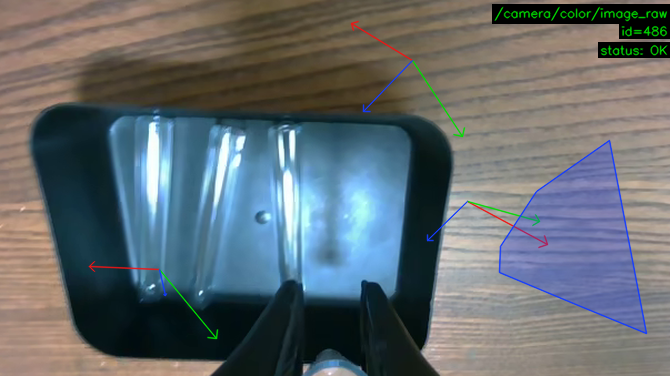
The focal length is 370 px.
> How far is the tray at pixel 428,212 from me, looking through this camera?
about 18.5cm
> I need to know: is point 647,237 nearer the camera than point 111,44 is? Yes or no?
no
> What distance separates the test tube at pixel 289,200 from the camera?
about 20.6cm
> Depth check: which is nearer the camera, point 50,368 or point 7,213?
point 7,213
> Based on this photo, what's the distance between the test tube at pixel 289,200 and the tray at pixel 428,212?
about 7.6cm
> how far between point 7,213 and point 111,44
about 12.3cm
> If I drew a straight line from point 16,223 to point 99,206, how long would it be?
about 7.0cm
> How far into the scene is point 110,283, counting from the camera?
about 20.2cm
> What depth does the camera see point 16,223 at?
about 21.4cm
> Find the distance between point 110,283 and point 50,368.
about 10.9cm
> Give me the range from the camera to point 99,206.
about 19.2cm
